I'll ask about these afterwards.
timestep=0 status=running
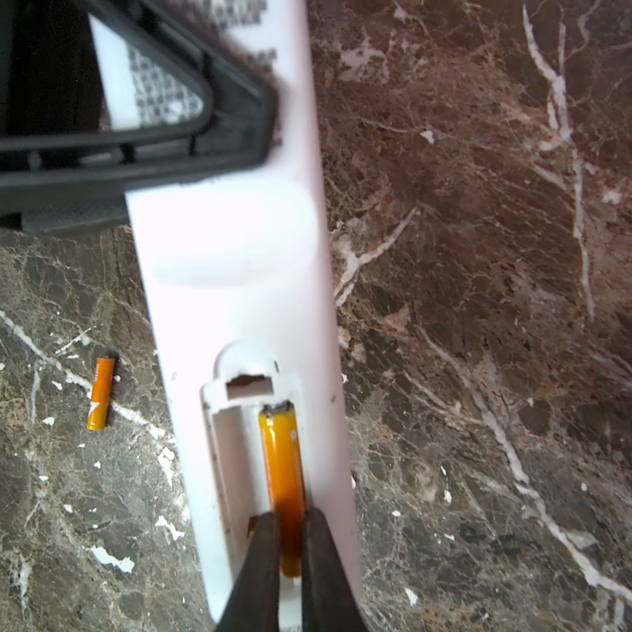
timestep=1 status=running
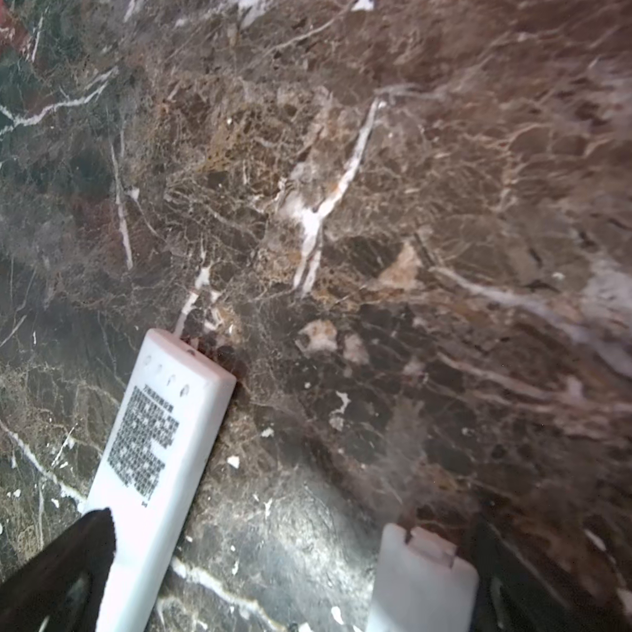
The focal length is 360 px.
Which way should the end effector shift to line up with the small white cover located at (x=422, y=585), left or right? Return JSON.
{"result": "right"}
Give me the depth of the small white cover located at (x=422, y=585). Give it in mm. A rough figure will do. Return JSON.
{"result_mm": 98}
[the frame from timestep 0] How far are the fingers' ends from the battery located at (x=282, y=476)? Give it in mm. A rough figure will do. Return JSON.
{"result_mm": 14}
